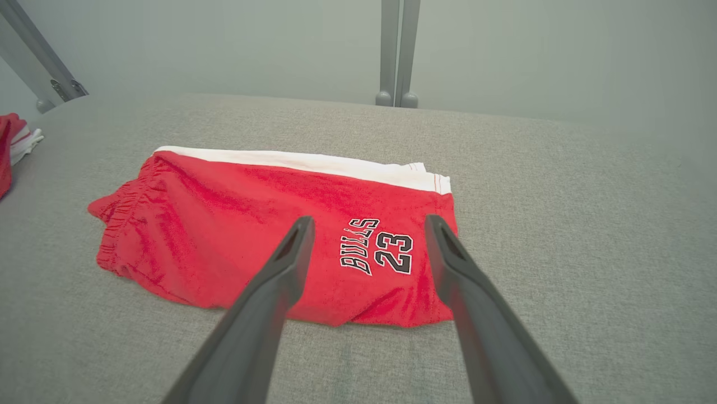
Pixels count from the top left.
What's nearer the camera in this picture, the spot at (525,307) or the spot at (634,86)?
The spot at (525,307).
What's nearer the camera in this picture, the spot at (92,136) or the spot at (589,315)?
The spot at (589,315).
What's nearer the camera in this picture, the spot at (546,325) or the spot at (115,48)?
The spot at (546,325).
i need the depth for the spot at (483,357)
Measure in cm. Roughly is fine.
6 centimeters.
